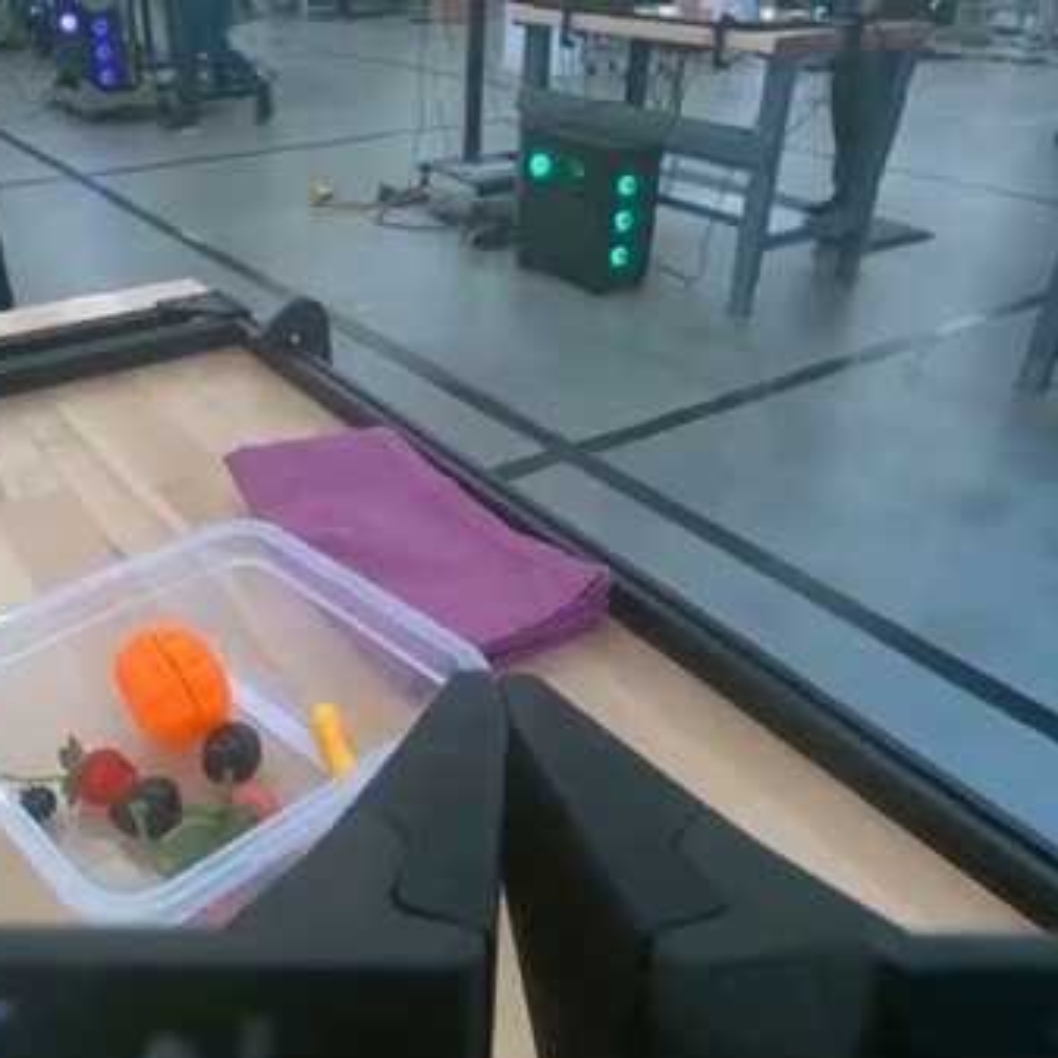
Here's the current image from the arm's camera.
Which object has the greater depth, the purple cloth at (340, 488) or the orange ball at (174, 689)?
The purple cloth

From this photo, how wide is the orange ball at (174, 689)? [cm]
Approximately 4.1 cm

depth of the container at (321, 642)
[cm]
Approximately 45.2 cm

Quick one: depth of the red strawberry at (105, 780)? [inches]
Approximately 15.6 in

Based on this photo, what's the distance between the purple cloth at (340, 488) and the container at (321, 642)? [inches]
Approximately 6.6 in

